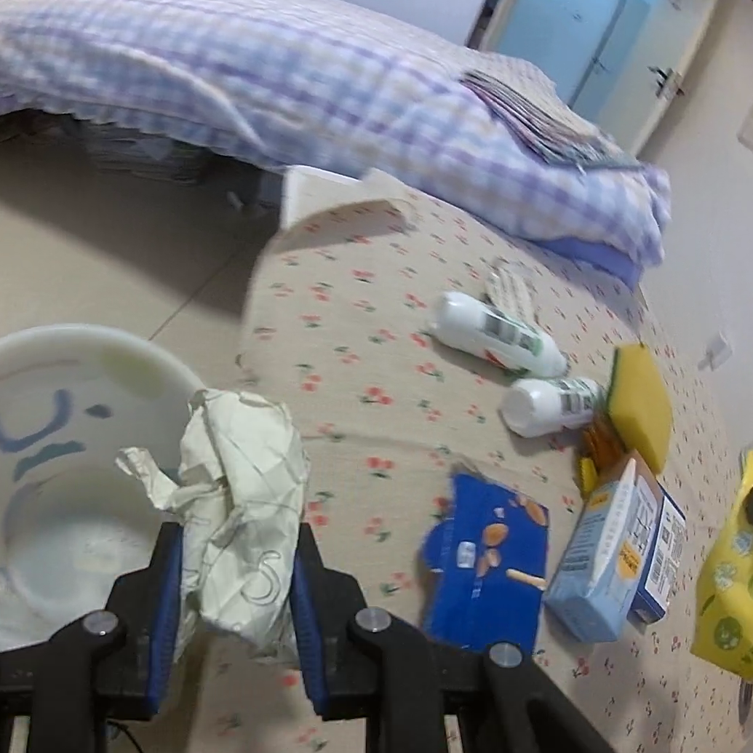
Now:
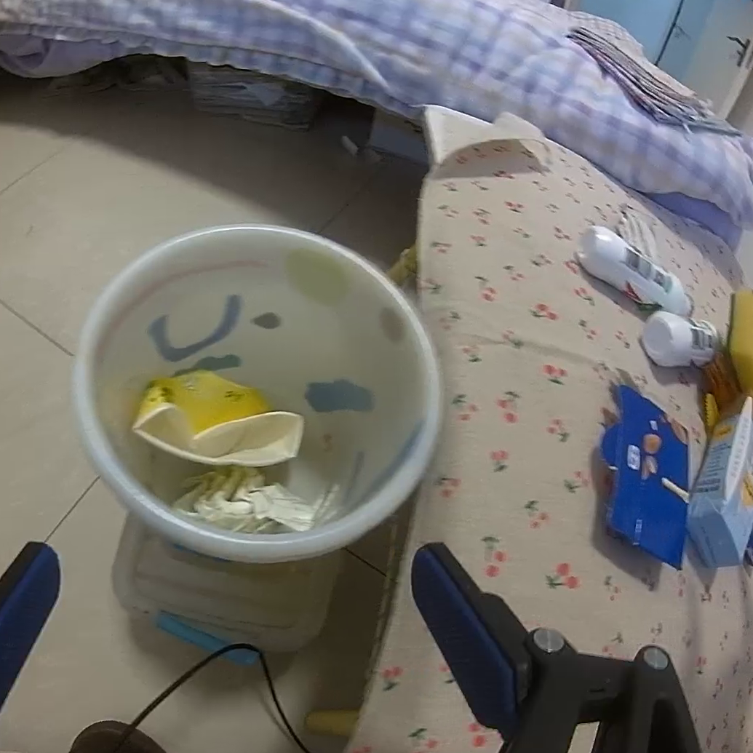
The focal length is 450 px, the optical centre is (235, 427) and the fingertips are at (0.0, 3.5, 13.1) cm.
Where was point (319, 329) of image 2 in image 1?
[146, 419]
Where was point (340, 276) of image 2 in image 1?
[154, 374]
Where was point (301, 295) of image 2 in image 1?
[124, 389]
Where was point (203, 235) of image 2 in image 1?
[26, 335]
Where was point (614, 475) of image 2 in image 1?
[437, 579]
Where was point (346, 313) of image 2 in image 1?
[166, 407]
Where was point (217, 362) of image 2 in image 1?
[60, 449]
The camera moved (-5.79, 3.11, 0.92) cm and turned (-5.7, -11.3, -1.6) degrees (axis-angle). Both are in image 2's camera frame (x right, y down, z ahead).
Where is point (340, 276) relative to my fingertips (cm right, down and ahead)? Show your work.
Same point in image 1: (154, 374)
Lens distortion: too large to triangulate
Estimated depth ~ 25.0 cm
Right of the camera ~ 6.2 cm
Down from the camera ~ -8.9 cm
From the fingertips = (right, down, depth) - fingertips = (6.2, -8.9, 25.0) - (0.0, 3.5, 13.1) = (6.2, -12.4, 11.9) cm
Between the fingers? no
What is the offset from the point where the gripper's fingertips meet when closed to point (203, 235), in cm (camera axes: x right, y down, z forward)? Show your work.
Same point in image 1: (26, 335)
Lens distortion: too large to triangulate
Estimated depth ~ 24.1 cm
Right of the camera ~ -1.8 cm
Down from the camera ~ -11.0 cm
From the fingertips = (right, down, depth) - fingertips = (-1.8, -11.0, 24.1) - (0.0, 3.5, 13.1) = (-1.8, -14.5, 11.0) cm
Between the fingers? no
